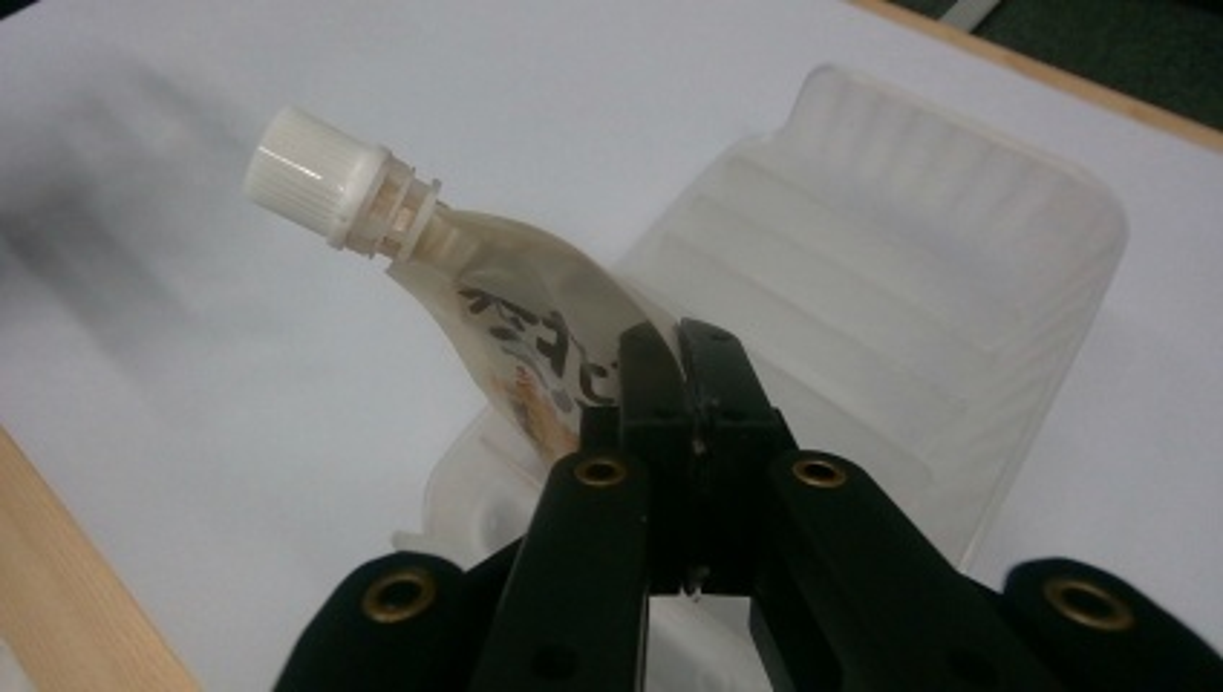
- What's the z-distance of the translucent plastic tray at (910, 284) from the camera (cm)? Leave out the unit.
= 24.4
